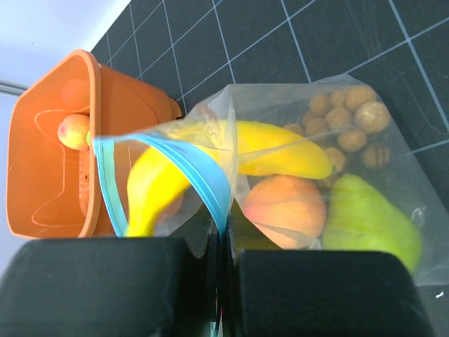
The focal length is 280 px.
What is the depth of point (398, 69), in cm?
27.7
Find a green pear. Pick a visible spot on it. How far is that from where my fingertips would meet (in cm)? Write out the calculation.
Where the fingertips would meet: pixel (220, 201), depth ≈ 14.9 cm
Green pear: pixel (363, 222), depth ≈ 24.9 cm
Ahead = object depth − fingertip depth = 24.9 − 14.9 = 10.0 cm
Right of the fingertips ≈ 12.9 cm
Down from the fingertips ≈ 3.2 cm
Total distance = √(ahead² + right² + down²) = √(10.0² + 12.9² + 3.2²) = 16.6 cm
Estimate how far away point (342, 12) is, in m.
0.32
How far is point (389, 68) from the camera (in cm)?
28.2
